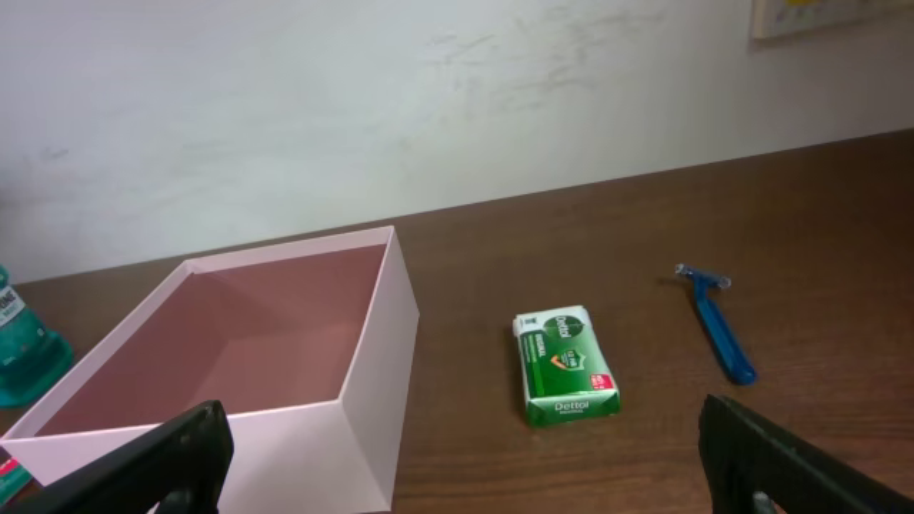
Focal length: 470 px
the blue razor depth (from camera) ... 11.8 inches
true width of the green Dettol soap bar ... 2.1 inches
the green Dettol soap bar depth from viewpoint ... 11.3 inches
direct distance the blue razor at (x=734, y=361)–the bottle at (x=36, y=354) ... 23.8 inches
depth reading for the bottle ... 17.5 inches
